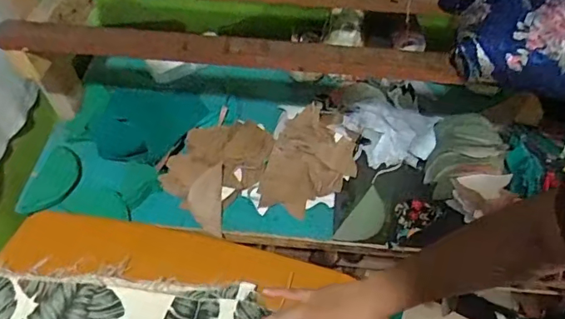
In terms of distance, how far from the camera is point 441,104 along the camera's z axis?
904 mm

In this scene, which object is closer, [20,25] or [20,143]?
[20,25]

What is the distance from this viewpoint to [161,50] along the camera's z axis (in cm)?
67.6

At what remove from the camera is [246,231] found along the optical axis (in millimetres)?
791

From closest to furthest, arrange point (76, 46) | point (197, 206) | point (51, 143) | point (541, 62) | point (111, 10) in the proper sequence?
1. point (541, 62)
2. point (76, 46)
3. point (197, 206)
4. point (51, 143)
5. point (111, 10)

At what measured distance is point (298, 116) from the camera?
33.90 inches

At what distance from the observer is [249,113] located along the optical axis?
91.8cm

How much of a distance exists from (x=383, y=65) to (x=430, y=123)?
24.6 cm

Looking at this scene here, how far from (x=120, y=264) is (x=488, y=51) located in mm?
522

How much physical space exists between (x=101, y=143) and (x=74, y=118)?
77mm

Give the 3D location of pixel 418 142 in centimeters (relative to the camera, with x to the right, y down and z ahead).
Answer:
(22.4, -2.9, 81.3)

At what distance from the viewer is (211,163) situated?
0.834 m

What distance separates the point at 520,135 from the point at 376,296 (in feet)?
1.584

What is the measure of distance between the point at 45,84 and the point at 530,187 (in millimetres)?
810

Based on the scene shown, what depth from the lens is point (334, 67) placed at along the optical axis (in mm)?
667

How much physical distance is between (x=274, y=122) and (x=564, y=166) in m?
0.498

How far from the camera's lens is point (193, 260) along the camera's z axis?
2.151 feet

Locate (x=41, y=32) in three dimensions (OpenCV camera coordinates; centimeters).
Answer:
(-32.7, -17.2, 69.9)

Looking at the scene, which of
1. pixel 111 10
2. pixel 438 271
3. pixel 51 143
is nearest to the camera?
pixel 438 271

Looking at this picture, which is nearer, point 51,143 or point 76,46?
point 76,46

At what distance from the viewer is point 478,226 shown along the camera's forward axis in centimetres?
47.3

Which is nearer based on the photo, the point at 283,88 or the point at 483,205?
the point at 483,205

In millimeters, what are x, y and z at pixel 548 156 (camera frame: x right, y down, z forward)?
(441, -6, 802)
